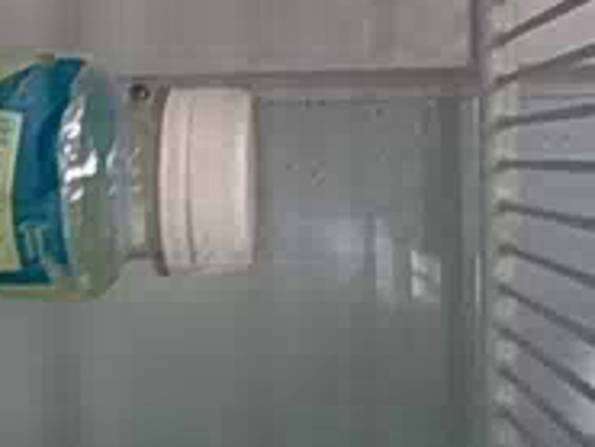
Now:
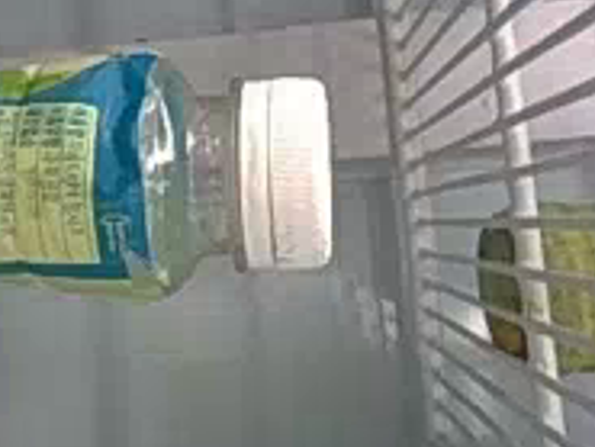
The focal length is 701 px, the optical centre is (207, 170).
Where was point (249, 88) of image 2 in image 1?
moved
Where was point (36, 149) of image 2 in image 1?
moved
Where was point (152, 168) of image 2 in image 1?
moved
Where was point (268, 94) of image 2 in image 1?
moved
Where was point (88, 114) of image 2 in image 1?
moved
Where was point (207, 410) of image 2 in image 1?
[190, 390]
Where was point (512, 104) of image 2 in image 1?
out of view
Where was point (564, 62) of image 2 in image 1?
out of view
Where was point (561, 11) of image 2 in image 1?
out of view
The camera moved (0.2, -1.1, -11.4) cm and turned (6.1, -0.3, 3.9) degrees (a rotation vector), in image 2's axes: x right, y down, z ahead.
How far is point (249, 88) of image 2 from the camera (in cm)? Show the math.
Same point in image 1: it moved, so can't triangulate
Depth by eye: about 14.4 cm
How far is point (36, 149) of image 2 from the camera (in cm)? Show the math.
Same point in image 1: it moved, so can't triangulate
Depth by eye: about 13.4 cm
